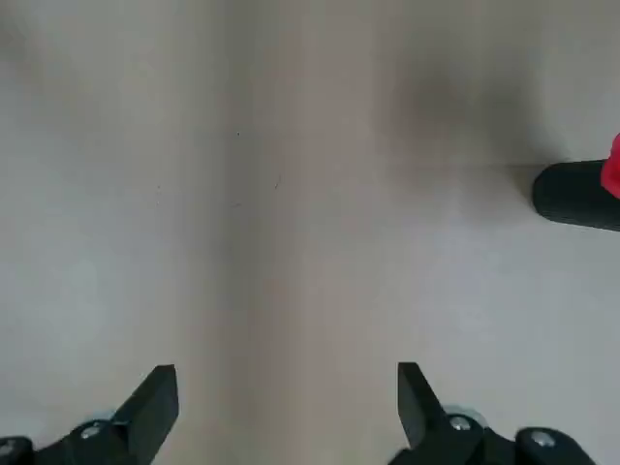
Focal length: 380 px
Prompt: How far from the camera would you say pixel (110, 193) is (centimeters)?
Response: Around 60.5 centimeters.

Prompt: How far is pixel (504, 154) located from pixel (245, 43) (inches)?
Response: Around 17.5 inches.

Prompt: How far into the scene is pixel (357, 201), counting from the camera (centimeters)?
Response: Around 60.9 centimeters.

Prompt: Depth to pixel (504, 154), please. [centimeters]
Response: Around 59.9 centimeters.

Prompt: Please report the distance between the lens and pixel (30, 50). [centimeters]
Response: Around 57.9 centimeters.

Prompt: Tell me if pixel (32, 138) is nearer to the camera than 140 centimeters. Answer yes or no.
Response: Yes.

